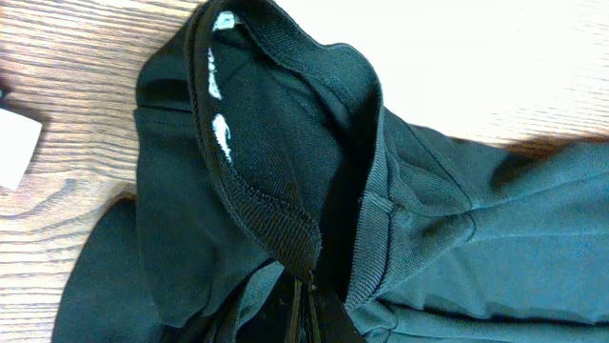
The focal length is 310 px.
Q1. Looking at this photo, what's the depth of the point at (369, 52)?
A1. 17.4cm

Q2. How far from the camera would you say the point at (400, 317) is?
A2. 22.4cm

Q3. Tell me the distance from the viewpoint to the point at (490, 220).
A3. 21.4cm

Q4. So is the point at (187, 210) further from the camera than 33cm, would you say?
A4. nope

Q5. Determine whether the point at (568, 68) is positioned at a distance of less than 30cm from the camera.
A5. yep

